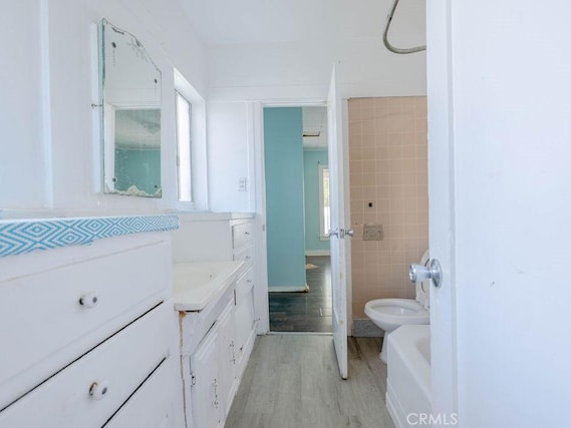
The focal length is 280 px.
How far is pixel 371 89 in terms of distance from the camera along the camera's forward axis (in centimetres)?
239

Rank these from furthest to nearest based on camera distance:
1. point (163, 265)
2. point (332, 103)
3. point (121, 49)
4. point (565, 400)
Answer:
point (332, 103)
point (121, 49)
point (163, 265)
point (565, 400)

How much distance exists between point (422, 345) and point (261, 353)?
1.25 meters

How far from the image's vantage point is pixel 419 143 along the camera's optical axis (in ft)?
7.71

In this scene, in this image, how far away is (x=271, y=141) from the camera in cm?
364

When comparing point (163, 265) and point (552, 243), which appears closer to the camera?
point (552, 243)

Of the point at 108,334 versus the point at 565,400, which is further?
the point at 108,334

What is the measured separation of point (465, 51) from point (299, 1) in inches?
77.0

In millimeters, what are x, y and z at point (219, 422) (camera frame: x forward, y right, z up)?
(1165, -274, -871)

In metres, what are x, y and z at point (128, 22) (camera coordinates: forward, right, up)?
(1.38, -0.77, 0.94)

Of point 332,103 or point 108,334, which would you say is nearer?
point 108,334

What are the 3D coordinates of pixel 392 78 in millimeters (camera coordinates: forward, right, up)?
(2377, 931, 1170)

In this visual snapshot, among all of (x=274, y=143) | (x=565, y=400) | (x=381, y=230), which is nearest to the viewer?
(x=565, y=400)

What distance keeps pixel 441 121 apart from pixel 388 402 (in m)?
1.44

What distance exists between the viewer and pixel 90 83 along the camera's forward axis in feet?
3.70

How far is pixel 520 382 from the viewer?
34 cm

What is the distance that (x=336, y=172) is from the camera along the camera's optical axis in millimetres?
1793

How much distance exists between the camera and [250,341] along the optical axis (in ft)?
6.90

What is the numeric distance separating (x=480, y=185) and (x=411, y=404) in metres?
1.06

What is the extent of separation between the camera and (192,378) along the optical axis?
0.91 metres

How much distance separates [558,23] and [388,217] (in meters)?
2.19

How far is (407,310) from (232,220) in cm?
147

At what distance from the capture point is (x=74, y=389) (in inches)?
18.6
